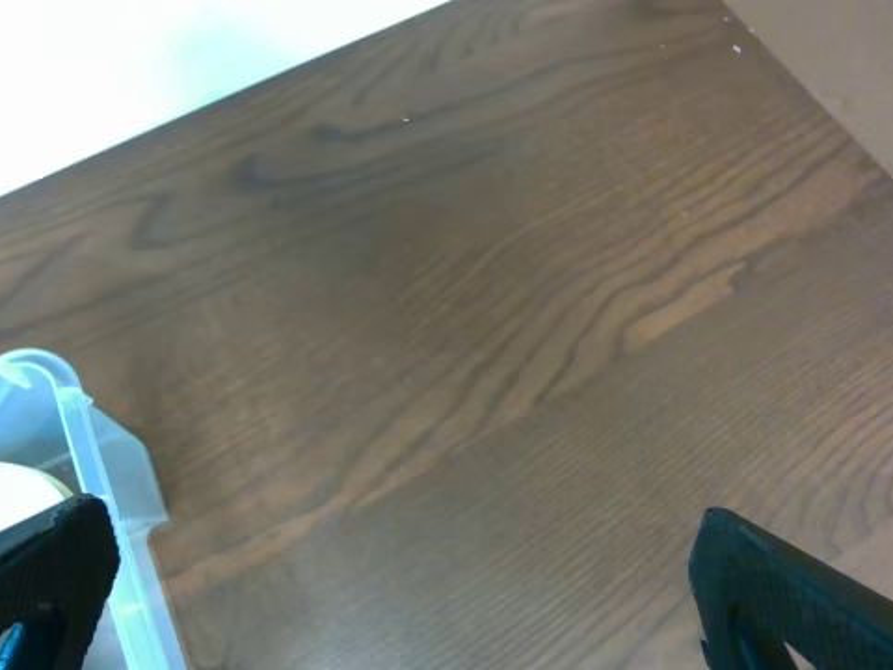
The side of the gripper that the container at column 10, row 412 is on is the left.
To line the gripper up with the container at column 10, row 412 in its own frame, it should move 21 cm left and 10 cm down.
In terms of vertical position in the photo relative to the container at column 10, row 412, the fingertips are further down.
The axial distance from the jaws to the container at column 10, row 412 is 20 cm.
